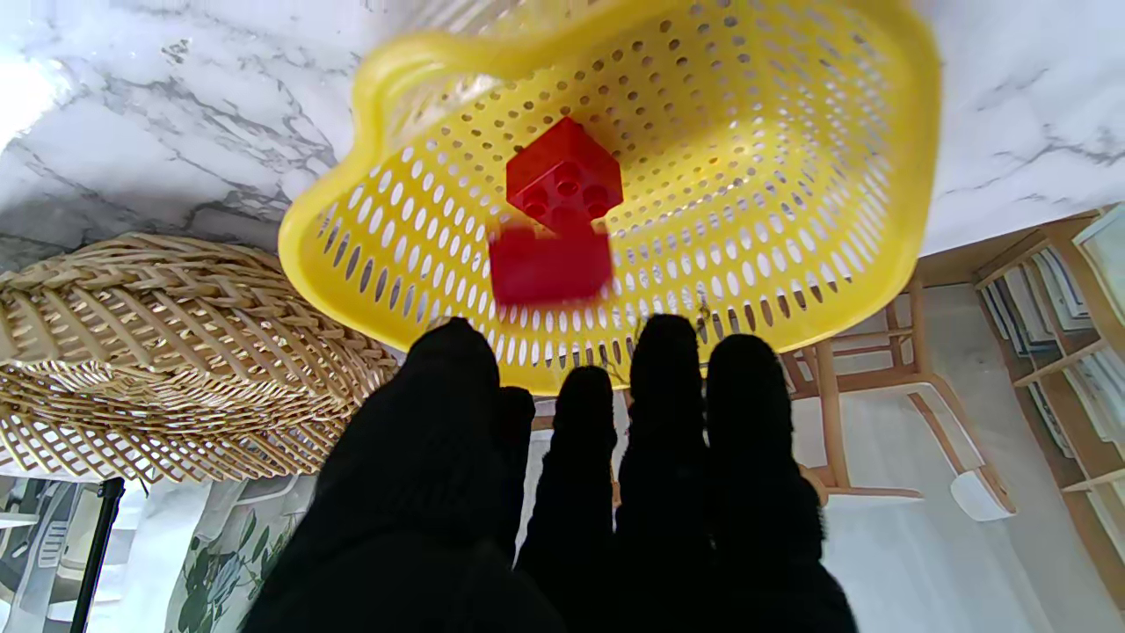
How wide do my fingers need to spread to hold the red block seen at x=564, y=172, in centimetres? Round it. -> 4 cm
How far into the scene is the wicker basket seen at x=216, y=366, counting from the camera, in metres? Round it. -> 0.19 m
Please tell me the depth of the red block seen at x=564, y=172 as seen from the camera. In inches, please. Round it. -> 6 in
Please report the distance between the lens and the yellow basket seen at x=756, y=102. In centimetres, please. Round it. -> 16 cm
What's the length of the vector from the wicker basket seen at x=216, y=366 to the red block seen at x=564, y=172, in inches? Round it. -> 6 in
